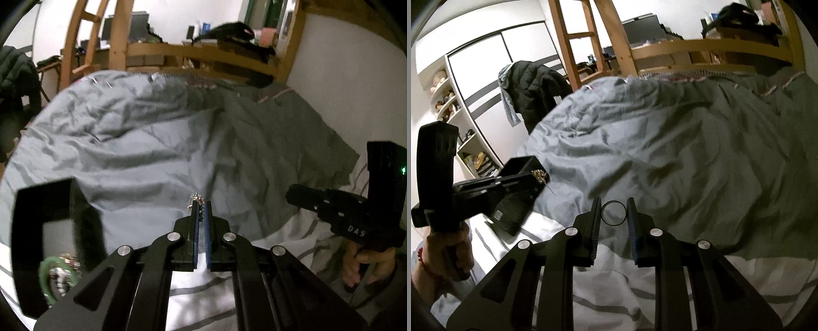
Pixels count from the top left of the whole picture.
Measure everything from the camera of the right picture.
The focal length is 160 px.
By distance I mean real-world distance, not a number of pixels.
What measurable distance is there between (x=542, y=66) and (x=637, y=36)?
4.104 ft

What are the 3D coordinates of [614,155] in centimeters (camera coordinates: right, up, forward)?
(-0.1, 1.7, 29.4)

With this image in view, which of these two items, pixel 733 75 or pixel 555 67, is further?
pixel 555 67

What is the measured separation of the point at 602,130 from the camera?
35.3cm

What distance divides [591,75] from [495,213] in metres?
0.824

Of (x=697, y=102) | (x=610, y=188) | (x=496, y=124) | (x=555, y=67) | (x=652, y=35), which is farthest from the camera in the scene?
(x=555, y=67)

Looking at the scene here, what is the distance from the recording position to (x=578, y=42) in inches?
74.23

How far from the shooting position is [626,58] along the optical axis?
759 mm

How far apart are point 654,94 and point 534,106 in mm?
1217

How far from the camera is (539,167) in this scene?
330 millimetres

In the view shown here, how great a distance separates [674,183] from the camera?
0.215m

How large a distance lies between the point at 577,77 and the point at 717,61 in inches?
58.10

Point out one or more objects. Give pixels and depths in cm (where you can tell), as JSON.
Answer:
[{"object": "thin dark ring", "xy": [614, 213]}, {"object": "dark jacket", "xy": [533, 89], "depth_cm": 110.2}, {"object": "white striped sheet", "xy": [609, 287], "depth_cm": 13.2}]

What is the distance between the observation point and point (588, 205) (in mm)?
227

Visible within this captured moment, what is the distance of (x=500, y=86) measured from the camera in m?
1.057

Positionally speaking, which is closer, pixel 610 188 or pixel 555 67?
pixel 610 188

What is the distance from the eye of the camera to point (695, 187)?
0.197 meters

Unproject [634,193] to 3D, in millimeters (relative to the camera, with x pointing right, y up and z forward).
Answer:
(28, -40, 216)
